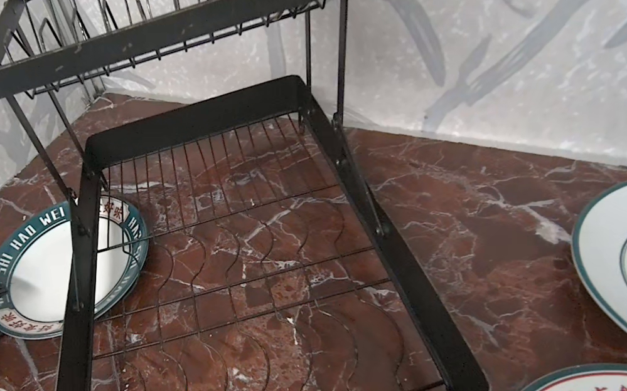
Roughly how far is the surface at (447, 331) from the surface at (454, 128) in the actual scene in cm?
31.8 cm
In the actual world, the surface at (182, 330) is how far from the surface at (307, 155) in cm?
26.7 cm
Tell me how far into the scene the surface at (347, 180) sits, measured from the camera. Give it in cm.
45.9 cm
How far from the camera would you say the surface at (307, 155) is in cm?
56.0 cm
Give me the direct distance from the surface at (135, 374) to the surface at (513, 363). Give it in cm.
30.9 cm
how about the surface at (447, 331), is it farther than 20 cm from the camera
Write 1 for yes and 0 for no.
1
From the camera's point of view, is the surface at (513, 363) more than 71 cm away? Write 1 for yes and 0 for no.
0
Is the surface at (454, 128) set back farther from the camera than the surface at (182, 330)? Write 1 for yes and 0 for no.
1
